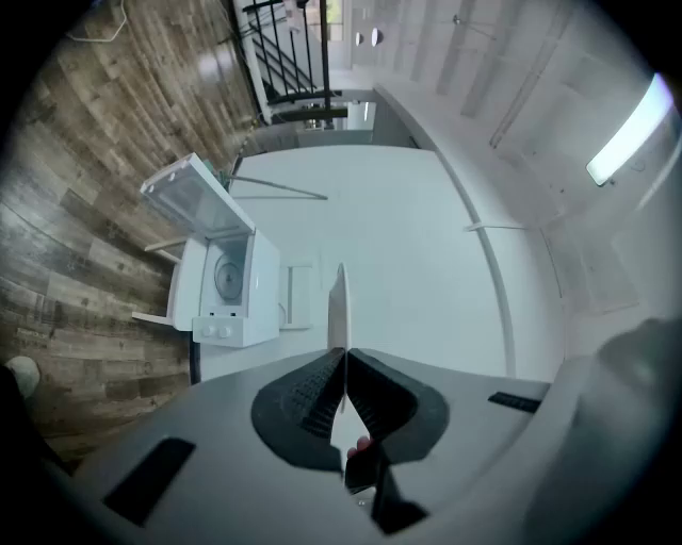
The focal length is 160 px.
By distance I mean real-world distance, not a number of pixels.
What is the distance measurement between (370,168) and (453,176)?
0.793 meters

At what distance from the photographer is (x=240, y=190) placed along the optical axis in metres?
1.103

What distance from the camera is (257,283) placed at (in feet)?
1.832

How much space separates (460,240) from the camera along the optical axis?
0.986m

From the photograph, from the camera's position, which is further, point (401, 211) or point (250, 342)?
point (401, 211)

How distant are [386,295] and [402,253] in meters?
0.280

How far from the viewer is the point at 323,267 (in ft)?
2.952

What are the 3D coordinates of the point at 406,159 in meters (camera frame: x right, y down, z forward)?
(0.597, -1.045, 1.264)

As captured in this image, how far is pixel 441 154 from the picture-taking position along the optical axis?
1267 mm

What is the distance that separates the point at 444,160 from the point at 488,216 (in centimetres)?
71.6

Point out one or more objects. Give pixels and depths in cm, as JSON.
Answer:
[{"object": "turntable", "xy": [227, 276], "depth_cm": 64.4}]

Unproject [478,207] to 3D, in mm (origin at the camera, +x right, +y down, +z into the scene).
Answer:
(1120, -525, 1033)

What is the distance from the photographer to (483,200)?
107.1 centimetres

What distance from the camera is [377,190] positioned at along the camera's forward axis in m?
1.107

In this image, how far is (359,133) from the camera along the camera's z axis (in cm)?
399.8

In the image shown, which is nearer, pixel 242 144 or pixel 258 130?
pixel 242 144

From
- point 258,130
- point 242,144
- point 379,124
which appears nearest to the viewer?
point 242,144

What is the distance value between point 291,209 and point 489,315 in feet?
4.949
